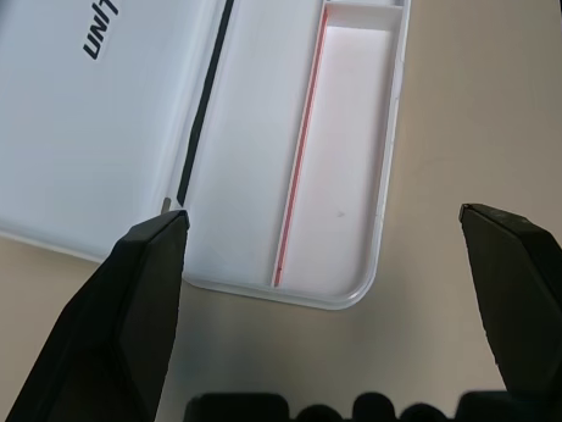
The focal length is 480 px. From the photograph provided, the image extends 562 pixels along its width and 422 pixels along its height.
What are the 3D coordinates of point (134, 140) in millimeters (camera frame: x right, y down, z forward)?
(-57, -27, 188)

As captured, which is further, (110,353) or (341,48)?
(341,48)

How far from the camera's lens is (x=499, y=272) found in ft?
0.331

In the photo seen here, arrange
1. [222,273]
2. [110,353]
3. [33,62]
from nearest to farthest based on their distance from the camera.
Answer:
[110,353] → [33,62] → [222,273]

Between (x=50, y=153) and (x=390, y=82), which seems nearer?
(x=50, y=153)

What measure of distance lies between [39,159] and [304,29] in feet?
0.435

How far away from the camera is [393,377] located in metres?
0.184

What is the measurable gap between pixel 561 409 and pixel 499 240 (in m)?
0.035

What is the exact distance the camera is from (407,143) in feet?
0.698

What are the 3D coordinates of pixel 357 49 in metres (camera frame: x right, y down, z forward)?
(0.036, -0.075, 0.223)

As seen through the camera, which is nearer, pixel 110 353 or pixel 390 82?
pixel 110 353

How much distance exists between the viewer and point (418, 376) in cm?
18.4

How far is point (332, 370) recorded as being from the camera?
0.186m

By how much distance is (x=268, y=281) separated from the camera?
0.640 ft

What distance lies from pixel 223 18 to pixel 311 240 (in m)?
0.114

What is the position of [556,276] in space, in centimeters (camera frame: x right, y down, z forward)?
(4.9, 1.2, 8.4)

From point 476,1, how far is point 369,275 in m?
0.149

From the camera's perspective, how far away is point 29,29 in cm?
15.2

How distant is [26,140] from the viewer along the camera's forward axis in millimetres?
152

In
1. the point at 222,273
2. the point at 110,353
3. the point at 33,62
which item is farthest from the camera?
the point at 222,273

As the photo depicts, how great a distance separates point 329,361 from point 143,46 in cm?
14.4

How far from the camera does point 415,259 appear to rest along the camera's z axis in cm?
19.7

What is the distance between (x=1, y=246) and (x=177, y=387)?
0.318 feet
